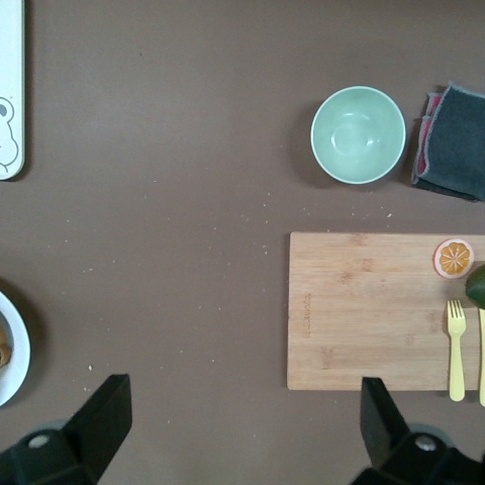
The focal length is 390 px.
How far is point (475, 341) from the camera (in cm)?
57.3
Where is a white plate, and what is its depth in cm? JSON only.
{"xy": [4, 383], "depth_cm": 56.8}
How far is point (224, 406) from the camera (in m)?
0.603
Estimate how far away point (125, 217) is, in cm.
55.9
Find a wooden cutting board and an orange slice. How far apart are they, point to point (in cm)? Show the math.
Wooden cutting board: pixel (368, 295), depth ≈ 56.2 cm
Orange slice: pixel (453, 255), depth ≈ 55.0 cm
Difference across the image ≈ 13.1 cm
Depth difference = 56.2 - 55.0 = 1.2 cm
Total distance = sqrt(difference across the image^2 + depth difference^2) = sqrt(13.1^2 + 1.2^2) = 13.2 cm
